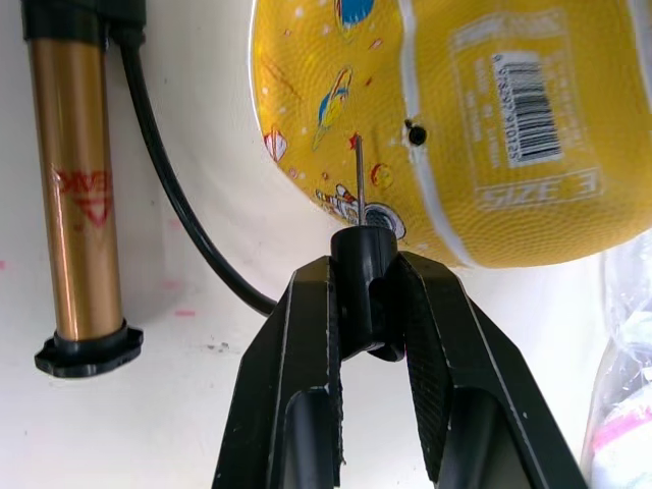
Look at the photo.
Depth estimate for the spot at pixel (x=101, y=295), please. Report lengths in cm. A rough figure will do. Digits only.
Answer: 17
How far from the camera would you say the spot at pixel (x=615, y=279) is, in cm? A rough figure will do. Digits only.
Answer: 33
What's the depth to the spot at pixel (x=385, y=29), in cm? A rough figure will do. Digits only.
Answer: 13
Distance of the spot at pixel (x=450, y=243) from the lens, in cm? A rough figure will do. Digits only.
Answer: 13
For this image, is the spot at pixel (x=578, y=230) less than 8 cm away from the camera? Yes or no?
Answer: no
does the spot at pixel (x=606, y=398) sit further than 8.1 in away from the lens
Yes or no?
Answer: yes
